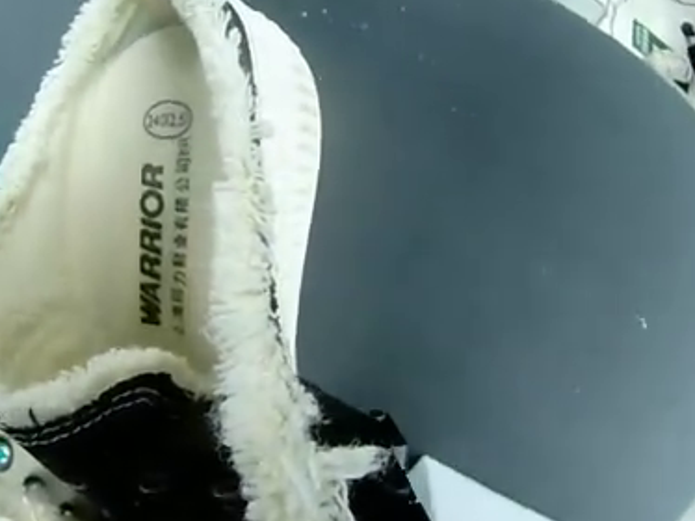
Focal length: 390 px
The range from the camera to point x=575, y=183 is 25 cm.
The segment joining point x=482, y=62 and point x=513, y=356 has a length of 21 cm.
The camera's distance to point x=396, y=160 comes out to 26 cm.
The 3D distance between point x=469, y=449 and point x=502, y=23 comes to 32 cm.
Straight-line distance, point x=575, y=183 to point x=396, y=160: 14 cm.
Seen from the camera, point x=567, y=99 lies at a depth of 25 cm.
